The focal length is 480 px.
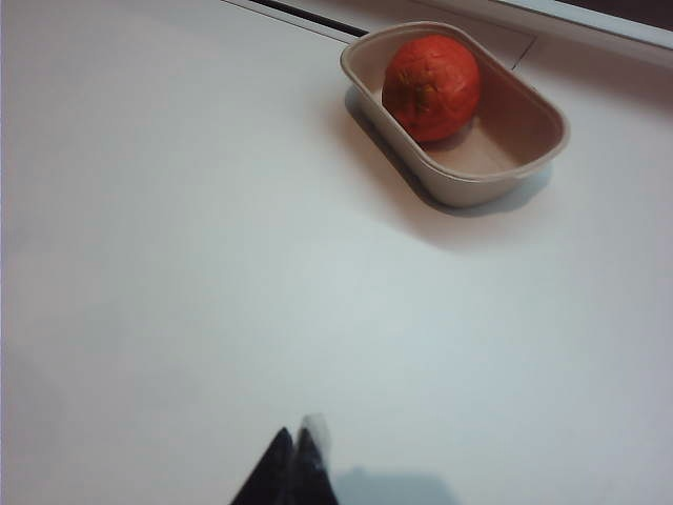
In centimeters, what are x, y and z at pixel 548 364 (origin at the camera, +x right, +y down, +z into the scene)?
(12.0, 6.6, 27.9)

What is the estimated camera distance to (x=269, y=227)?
0.344 meters

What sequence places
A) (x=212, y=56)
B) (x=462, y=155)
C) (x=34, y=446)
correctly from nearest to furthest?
(x=34, y=446)
(x=462, y=155)
(x=212, y=56)

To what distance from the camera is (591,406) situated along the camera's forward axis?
26.4 cm

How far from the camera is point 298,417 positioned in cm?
26.2

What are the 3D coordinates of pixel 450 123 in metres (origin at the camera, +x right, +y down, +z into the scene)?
(0.080, -0.094, 0.355)

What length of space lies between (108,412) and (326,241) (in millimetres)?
167

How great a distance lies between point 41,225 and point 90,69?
0.198m

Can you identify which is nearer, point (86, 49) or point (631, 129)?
point (631, 129)

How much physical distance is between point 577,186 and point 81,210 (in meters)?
0.371

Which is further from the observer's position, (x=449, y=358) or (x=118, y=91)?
(x=118, y=91)

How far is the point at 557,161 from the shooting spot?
14.96 inches

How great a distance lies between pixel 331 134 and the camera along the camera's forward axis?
40.4 centimetres

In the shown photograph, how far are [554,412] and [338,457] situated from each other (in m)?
0.120

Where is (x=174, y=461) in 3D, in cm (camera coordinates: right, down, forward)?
(-8.8, 10.9, 25.0)

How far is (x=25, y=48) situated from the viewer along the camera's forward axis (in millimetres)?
491

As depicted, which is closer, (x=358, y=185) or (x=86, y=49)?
(x=358, y=185)

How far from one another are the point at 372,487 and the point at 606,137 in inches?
13.02

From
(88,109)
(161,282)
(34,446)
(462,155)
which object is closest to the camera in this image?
(34,446)

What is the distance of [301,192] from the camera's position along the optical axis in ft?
1.195

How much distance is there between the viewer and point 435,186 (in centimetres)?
33.1

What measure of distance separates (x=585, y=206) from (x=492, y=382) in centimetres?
16.1

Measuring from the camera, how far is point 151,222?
34.8 centimetres
